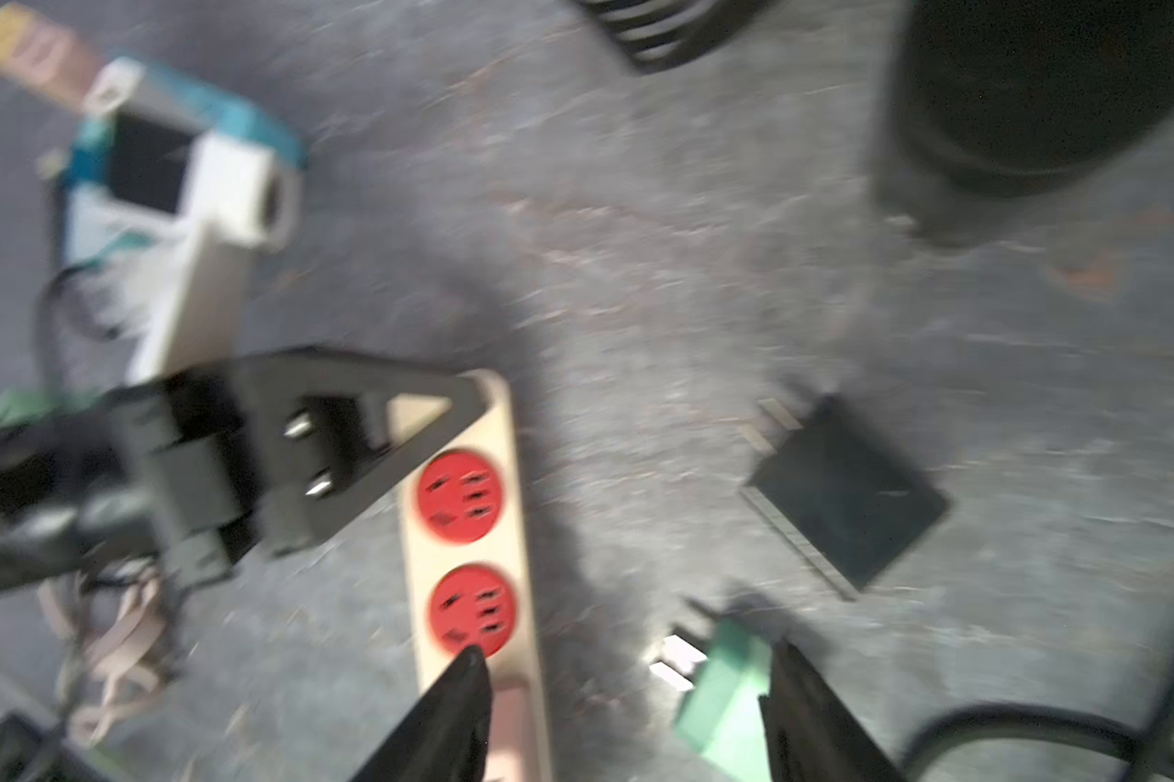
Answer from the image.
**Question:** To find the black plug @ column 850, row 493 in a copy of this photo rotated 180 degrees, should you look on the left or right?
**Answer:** left

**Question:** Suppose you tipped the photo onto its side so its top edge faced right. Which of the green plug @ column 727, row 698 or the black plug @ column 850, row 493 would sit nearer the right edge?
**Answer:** the black plug

